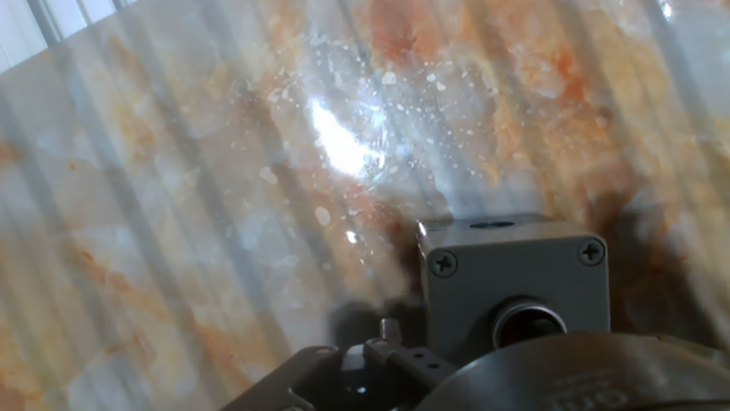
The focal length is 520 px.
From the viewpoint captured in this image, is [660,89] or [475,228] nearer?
[475,228]

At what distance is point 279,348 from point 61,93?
19.4cm

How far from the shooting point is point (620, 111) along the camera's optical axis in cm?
29.2

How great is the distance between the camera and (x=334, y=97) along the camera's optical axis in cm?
29.7

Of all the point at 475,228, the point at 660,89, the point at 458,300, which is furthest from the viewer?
the point at 660,89

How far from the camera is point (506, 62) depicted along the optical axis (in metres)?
0.293

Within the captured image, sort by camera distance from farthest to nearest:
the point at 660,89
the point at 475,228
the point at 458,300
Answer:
the point at 660,89 → the point at 475,228 → the point at 458,300

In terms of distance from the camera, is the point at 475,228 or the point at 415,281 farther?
the point at 415,281

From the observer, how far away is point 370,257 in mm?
302

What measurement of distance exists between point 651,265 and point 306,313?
0.663 ft

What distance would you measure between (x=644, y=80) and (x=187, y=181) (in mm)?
267

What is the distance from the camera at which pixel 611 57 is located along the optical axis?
291 mm

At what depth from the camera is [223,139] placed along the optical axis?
0.983ft

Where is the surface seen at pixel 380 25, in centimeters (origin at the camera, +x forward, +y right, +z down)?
(29.4, 0.9, -10.2)

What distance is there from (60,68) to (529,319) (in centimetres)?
28.7

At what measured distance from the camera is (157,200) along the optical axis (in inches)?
11.93

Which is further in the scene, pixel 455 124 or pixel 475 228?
pixel 455 124

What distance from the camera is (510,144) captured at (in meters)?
0.295

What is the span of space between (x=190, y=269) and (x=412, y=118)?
6.16 inches

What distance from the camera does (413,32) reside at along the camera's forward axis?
0.294 m

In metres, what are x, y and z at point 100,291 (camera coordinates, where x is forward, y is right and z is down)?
(0.307, -0.156, 0.050)

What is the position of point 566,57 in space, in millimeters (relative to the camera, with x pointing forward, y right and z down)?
(291, 114, -83)

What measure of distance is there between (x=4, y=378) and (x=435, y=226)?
0.895ft
